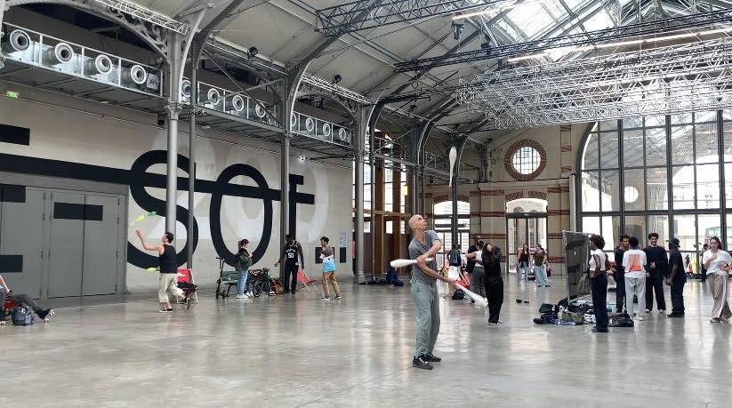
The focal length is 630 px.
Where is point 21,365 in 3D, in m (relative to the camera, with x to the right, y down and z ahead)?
(-3.59, 1.69, 6.57)

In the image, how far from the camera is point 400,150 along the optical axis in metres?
29.5

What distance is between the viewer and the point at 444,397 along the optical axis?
5238 mm

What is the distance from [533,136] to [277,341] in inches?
1076

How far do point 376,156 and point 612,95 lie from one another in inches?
355

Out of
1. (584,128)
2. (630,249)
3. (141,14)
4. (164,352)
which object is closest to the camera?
(164,352)

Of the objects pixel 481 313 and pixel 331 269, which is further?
pixel 331 269

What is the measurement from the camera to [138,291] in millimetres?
17312

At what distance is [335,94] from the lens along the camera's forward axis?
72.5 feet

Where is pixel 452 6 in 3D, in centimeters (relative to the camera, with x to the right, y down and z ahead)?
(269, -615, 1964)

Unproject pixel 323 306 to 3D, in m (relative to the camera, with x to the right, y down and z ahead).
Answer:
(-0.93, 2.23, 13.76)

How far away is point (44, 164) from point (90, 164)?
1247mm

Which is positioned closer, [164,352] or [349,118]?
[164,352]

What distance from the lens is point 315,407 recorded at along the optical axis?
4.93m

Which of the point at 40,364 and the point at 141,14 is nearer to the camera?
the point at 40,364

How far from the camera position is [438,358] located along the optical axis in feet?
22.5

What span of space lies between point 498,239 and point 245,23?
20.3 m

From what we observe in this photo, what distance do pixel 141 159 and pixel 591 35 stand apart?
13.9 m

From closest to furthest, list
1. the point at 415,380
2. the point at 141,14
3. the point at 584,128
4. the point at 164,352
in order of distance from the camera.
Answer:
the point at 415,380
the point at 164,352
the point at 141,14
the point at 584,128

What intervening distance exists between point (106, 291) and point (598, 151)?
79.7 ft

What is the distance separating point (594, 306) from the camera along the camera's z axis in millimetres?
9688

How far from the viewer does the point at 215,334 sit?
9.05m

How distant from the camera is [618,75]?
872 inches
